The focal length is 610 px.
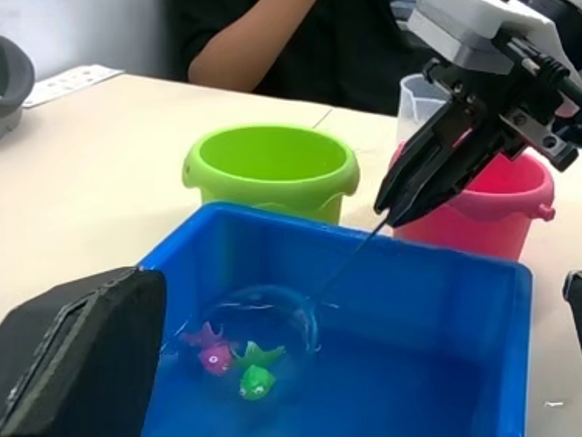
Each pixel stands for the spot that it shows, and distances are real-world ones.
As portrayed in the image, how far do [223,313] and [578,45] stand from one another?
24.0 centimetres

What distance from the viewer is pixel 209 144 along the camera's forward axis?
0.430 m

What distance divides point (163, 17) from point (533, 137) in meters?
0.798

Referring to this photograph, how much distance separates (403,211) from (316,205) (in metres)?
0.074

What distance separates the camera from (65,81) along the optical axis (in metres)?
0.831

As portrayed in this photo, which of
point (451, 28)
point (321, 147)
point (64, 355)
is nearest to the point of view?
point (64, 355)

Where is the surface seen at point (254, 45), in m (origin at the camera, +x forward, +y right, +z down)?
(0.888, -0.050, -0.243)

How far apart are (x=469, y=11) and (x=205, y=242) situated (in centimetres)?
18.6

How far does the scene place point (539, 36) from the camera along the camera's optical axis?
0.248 metres

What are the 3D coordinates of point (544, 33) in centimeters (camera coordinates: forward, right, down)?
(24.7, 10.5, -7.7)

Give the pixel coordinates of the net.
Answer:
[271,320]

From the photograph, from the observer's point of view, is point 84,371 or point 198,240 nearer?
point 84,371

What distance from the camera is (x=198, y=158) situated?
0.396 meters

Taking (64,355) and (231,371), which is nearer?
(64,355)

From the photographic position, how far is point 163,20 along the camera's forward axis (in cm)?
96.0

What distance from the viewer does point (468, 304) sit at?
0.316m

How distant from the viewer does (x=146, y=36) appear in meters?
0.942

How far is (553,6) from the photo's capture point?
0.932 feet
